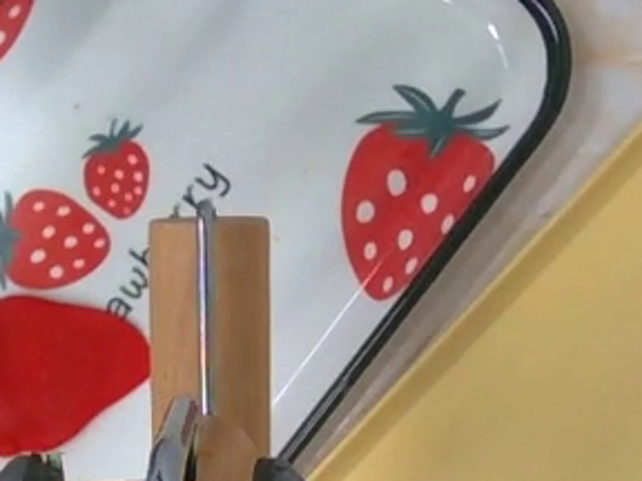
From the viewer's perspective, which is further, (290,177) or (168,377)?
(290,177)

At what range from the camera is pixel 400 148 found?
39.7cm

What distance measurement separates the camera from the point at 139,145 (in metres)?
0.424

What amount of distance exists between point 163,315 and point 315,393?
0.535ft

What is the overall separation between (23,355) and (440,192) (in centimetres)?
19.2

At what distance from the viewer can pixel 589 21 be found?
391mm

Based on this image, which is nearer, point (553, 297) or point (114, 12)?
point (553, 297)

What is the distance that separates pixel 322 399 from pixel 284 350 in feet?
0.084

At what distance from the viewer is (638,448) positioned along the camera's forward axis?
358 mm

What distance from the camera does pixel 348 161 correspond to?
0.401 meters

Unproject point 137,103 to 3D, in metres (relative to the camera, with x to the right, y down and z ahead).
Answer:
(-0.082, -0.060, 0.428)

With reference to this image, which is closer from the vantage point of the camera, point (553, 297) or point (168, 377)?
point (168, 377)

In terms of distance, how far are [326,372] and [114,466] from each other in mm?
101

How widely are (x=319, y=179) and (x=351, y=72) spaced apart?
45mm

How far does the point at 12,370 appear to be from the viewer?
41.5 cm

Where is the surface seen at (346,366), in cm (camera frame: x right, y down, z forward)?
(0.9, 5.0, 38.7)

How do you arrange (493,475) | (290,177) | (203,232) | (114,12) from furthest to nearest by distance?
1. (114,12)
2. (290,177)
3. (493,475)
4. (203,232)

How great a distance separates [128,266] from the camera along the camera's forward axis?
0.417 metres

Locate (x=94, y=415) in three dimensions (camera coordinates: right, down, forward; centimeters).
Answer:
(-9.8, 7.6, 40.7)

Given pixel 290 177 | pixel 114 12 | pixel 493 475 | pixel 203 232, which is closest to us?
pixel 203 232

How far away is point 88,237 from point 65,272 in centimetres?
1.9

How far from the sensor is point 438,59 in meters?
0.399

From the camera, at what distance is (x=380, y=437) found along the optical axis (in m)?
0.380
